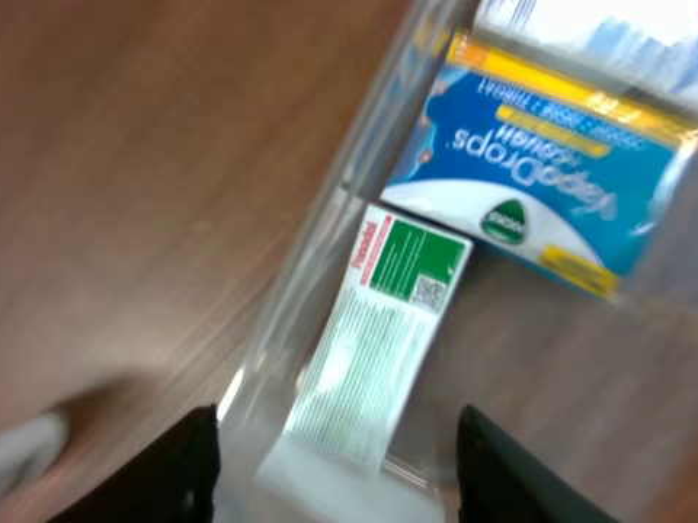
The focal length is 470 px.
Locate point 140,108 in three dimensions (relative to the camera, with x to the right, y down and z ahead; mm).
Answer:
(-123, -90, 275)

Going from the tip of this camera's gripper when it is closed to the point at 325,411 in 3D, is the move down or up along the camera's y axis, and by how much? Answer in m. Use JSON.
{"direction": "down", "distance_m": 0.040}

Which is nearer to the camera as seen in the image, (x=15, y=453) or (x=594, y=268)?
(x=594, y=268)

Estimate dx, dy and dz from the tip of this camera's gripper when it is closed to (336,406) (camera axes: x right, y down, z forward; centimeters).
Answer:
(-0.4, 3.6, 13.5)

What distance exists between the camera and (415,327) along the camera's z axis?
22.0cm

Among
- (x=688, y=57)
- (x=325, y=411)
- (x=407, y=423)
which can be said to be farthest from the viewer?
(x=407, y=423)

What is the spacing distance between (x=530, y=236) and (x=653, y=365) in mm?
101

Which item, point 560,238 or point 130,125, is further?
point 130,125

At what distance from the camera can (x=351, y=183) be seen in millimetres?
255

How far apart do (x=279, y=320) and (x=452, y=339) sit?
9.5cm

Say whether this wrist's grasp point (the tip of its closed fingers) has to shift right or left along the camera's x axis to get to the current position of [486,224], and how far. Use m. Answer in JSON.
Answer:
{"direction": "right", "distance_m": 0.062}

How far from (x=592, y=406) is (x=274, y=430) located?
170mm

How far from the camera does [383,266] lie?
8.66 inches

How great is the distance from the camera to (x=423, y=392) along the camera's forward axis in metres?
0.25

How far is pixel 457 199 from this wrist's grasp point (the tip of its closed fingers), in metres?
0.14

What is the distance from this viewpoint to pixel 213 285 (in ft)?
0.89

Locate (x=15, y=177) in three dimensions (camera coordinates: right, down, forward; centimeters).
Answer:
(-21.0, -5.3, 29.2)

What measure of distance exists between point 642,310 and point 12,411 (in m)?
0.38

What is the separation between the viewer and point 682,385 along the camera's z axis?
23.1 centimetres

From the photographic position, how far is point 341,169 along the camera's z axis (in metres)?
0.26

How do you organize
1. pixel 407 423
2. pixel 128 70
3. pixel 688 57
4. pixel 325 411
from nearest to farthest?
pixel 688 57
pixel 325 411
pixel 407 423
pixel 128 70

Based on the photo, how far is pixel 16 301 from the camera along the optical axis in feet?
0.97

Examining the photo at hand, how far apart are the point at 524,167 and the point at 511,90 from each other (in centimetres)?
3.4

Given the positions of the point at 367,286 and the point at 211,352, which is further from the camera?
the point at 211,352

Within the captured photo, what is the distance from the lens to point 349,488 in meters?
0.26

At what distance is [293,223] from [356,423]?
11.1 centimetres

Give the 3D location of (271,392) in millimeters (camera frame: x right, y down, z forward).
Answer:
(-44, 75, 267)
